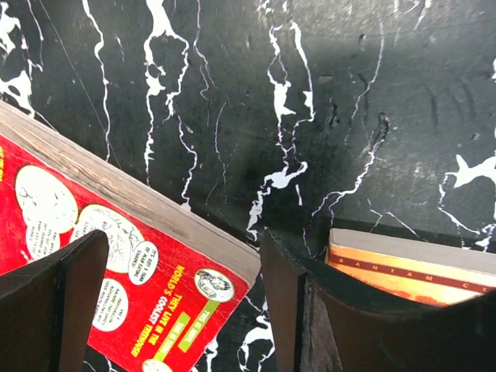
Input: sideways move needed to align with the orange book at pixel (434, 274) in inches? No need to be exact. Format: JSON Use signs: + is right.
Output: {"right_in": 4}
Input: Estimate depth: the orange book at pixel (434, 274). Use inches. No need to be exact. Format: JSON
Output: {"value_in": 6}
